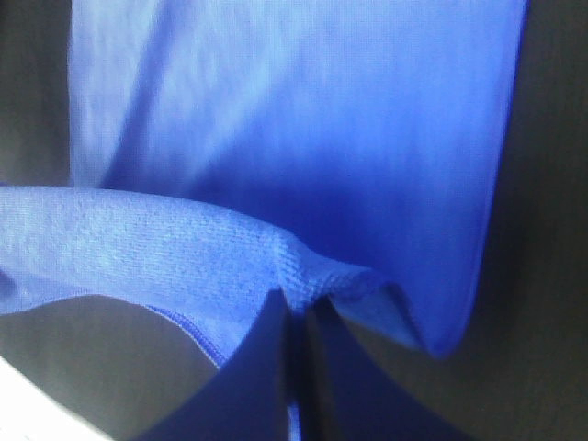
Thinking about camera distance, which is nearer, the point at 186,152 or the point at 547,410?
the point at 547,410

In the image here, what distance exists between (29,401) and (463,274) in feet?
1.44

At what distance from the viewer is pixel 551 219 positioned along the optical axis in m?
0.18

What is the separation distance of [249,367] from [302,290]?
3.3 cm

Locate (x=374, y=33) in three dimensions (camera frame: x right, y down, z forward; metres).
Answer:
(0.036, -0.078, 0.210)

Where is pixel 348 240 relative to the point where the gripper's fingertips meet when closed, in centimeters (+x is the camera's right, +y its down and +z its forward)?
(2.7, -1.4, 10.6)

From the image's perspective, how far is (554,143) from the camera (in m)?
0.18

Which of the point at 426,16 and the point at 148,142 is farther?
the point at 148,142

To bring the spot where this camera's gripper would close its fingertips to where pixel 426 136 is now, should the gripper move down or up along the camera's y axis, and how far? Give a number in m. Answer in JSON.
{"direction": "up", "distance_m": 0.061}

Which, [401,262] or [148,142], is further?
[148,142]

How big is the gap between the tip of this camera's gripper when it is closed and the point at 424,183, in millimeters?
109

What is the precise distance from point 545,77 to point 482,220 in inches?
2.35

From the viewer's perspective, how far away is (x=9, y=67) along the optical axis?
1.384 feet

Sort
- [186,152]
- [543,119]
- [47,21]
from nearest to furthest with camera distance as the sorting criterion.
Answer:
1. [543,119]
2. [186,152]
3. [47,21]

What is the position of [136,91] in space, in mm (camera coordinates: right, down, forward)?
(-106, -76, 310)

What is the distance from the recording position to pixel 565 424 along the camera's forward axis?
182 mm

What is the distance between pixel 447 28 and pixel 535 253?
0.322ft

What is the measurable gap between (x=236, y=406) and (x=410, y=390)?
0.17 m

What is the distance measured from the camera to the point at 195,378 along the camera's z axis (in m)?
0.31

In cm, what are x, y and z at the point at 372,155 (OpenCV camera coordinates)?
(3.7, -2.3, 21.7)

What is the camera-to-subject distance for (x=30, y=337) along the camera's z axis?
0.43m

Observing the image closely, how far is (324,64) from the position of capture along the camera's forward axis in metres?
0.23

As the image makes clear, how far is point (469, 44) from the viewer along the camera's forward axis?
18.9cm

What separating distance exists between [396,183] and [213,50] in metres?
0.14

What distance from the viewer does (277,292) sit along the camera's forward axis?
0.372 ft

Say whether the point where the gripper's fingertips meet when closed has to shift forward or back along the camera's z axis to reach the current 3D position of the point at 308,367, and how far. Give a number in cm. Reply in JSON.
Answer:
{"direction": "back", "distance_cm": 2.9}

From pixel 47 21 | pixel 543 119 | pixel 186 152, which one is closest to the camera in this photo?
pixel 543 119
